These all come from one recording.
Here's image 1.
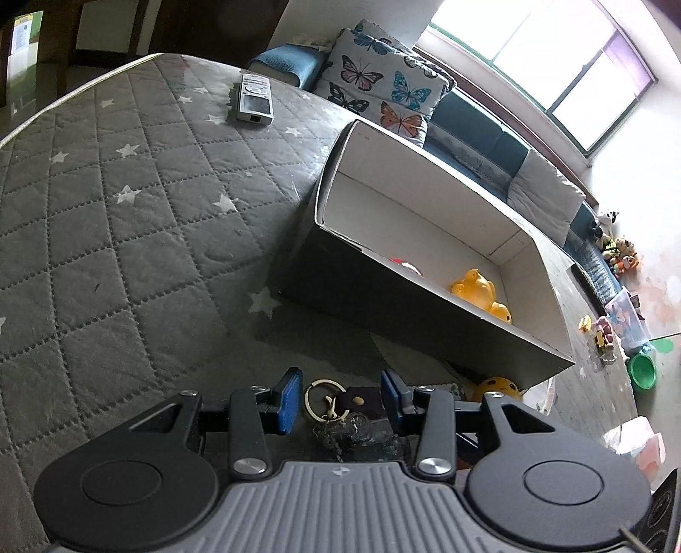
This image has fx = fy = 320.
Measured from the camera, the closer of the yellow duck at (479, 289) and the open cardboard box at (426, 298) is the open cardboard box.
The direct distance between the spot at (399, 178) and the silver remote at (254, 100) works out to 0.218m.
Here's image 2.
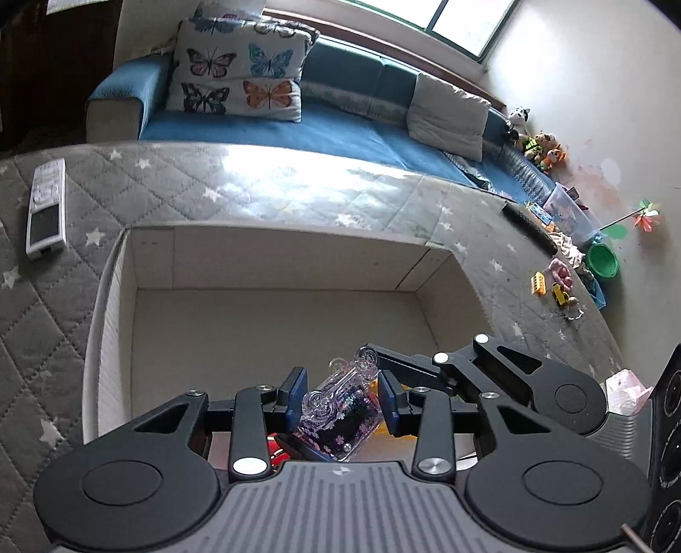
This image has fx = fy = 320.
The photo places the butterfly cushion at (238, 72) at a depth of 1.034m.
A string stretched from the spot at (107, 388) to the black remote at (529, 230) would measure 0.734m.
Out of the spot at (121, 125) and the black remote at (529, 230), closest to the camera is the black remote at (529, 230).
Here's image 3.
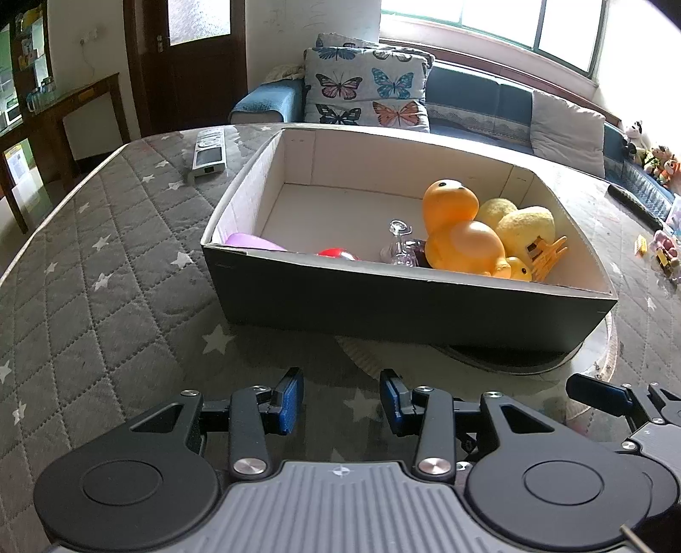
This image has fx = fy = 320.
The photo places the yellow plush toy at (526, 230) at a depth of 0.227m.
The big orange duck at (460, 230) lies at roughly 0.197m from the camera.
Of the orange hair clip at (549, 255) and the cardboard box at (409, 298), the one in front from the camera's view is the cardboard box.
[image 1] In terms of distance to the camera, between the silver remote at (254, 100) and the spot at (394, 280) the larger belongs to the silver remote at (254, 100).
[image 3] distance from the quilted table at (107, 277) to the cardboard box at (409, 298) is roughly 0.267m
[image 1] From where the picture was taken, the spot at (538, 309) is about 0.316m away.
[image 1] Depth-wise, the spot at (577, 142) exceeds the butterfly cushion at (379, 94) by 0.808m.
